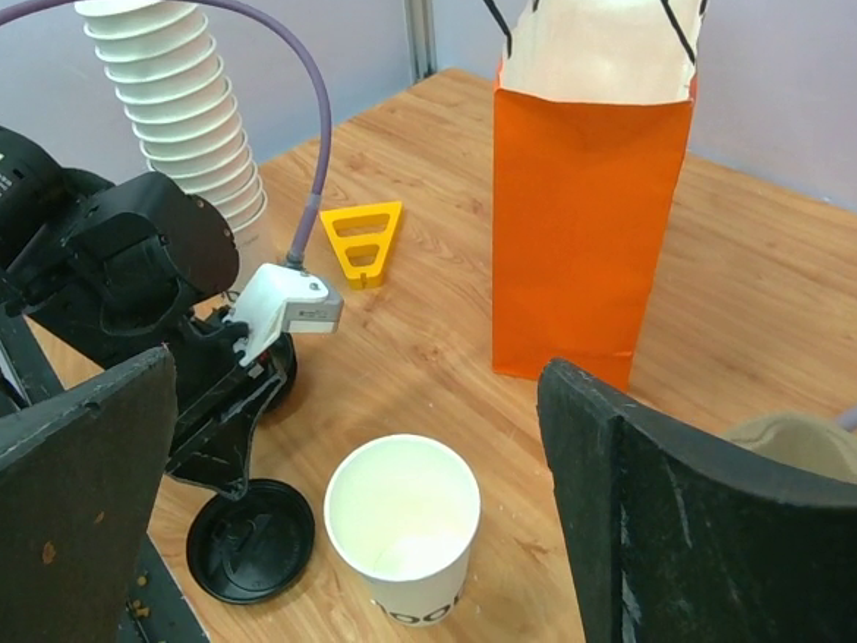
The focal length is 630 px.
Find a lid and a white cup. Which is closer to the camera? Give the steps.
Lid: at (251, 533), depth: about 46.0 cm
White cup: at (402, 507), depth: about 37.1 cm
Comparison: 37.1 < 46.0
Answer: white cup
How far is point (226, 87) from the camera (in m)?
0.52
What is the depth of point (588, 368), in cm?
50.1
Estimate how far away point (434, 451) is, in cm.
37.6
